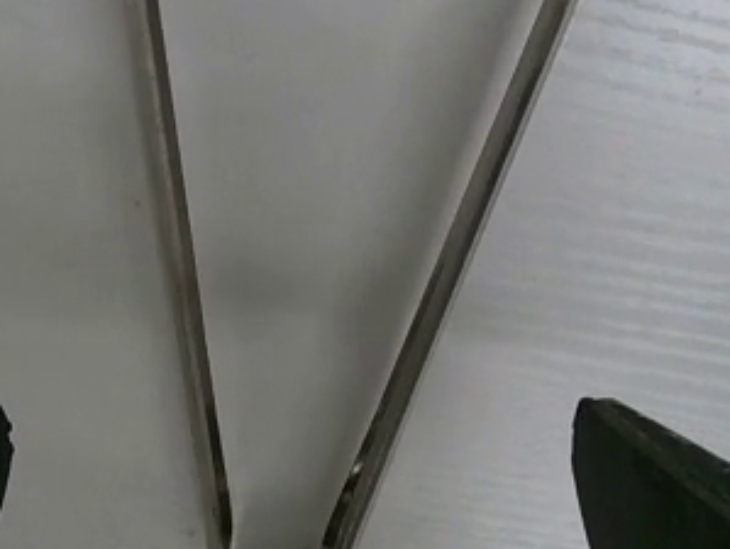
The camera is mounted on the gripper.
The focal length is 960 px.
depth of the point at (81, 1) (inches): 7
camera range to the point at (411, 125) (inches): 7
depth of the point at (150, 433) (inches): 8
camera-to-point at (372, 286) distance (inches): 8
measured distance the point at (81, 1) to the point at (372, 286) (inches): 3
